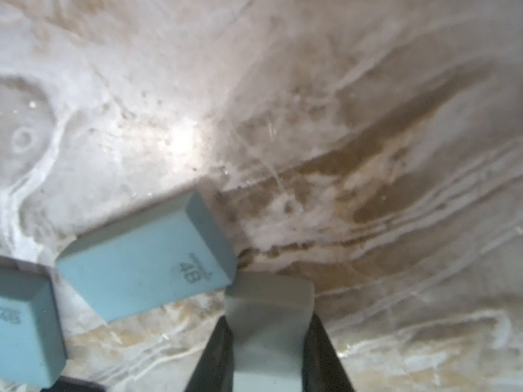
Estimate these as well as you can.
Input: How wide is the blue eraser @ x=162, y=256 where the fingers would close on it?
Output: 2.5 cm
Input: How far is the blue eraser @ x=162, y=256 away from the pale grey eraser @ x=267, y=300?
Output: 3.1 cm
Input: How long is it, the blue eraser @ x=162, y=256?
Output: 4.5 cm
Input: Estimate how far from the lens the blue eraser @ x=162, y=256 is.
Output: 7.7 cm
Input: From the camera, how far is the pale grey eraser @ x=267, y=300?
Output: 8.2 cm
